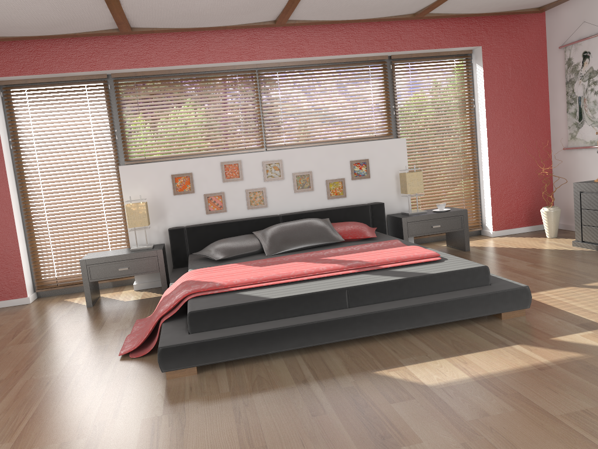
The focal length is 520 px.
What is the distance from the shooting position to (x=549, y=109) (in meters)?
5.86

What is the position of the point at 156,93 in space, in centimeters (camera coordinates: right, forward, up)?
(-144, 521, 131)

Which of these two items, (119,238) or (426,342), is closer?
(426,342)

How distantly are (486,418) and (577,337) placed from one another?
3.38 feet

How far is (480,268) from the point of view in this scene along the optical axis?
320cm

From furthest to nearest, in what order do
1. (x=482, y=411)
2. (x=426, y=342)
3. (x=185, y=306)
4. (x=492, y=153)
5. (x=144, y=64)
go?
1. (x=492, y=153)
2. (x=144, y=64)
3. (x=185, y=306)
4. (x=426, y=342)
5. (x=482, y=411)

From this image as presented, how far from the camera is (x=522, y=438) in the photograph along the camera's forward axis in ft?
6.11

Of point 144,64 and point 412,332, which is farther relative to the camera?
point 144,64

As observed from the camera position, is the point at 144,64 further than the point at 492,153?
No

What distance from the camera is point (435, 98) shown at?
5.75 meters

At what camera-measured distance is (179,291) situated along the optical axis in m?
3.30

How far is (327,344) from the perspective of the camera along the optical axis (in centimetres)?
300

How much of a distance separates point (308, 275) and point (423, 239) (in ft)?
9.63

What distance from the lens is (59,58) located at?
188 inches

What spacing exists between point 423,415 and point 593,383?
0.77 meters

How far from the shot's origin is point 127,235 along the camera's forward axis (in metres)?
5.21

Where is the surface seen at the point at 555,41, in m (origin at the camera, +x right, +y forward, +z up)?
(2.79, 5.64, 1.99)

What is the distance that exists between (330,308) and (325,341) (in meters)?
0.22

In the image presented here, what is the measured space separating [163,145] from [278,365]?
3.15 metres

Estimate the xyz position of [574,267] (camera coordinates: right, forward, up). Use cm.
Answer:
(221, 416, -34)

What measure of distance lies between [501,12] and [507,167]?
5.37 ft

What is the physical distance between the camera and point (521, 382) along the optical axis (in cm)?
229

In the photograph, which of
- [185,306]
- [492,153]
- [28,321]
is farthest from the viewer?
[492,153]
